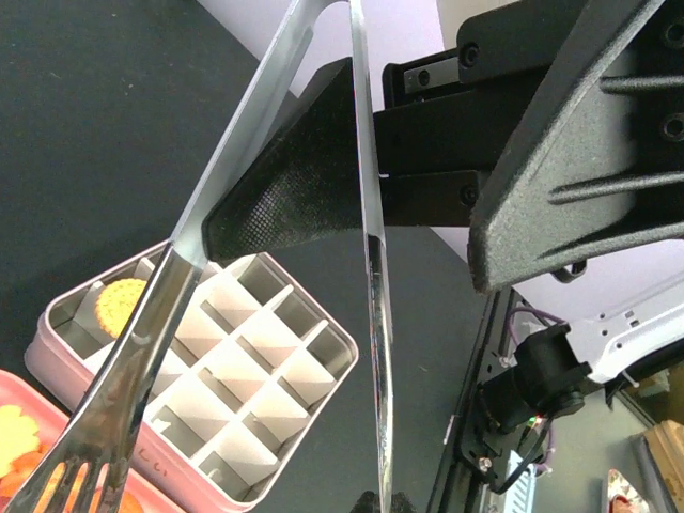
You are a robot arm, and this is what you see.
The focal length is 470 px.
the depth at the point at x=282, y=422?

It's 36.8 centimetres away.

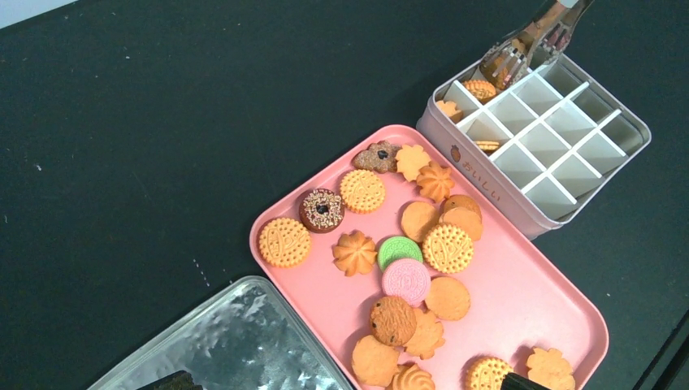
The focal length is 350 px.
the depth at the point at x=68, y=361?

It's 28.7 centimetres away.

